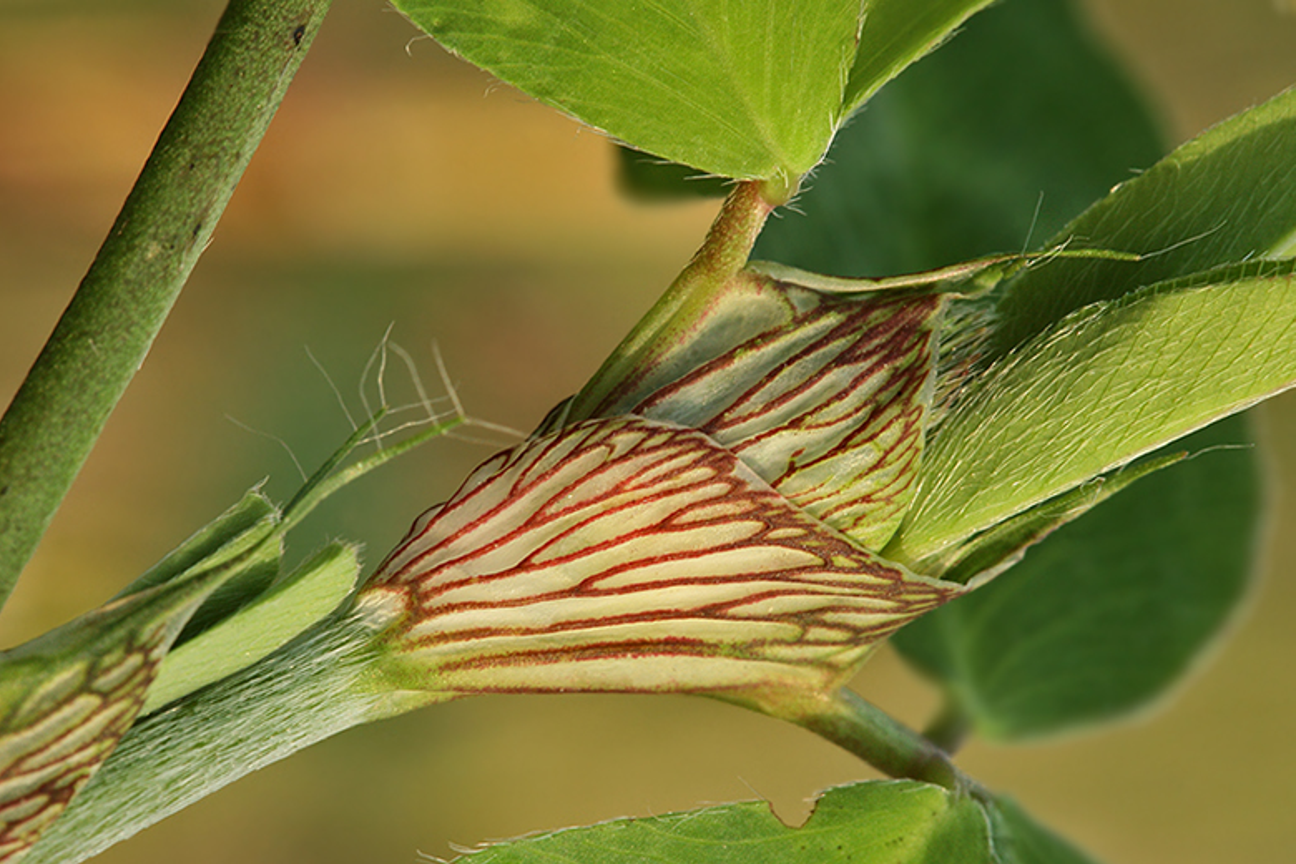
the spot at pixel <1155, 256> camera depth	0.037 metres.
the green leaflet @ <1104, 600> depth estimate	0.056 metres.
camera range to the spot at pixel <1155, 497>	0.054 metres.
